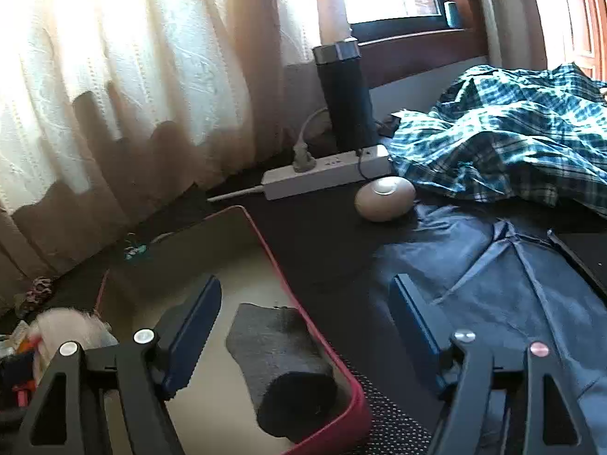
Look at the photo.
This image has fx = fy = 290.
[request] I'm trying to figure out if the power strip or the red-rimmed box is closer to the camera. Which?
[reply] red-rimmed box
[request] Camera distance of the grey rolled sock? Use centimetres. Just the number.
[reply] 12.4
[request] What's the power strip's width? Use centimetres. Just the number.
[reply] 4.6
[request] wondering how long the power strip is
Use centimetres. Just the number.
[reply] 18.3
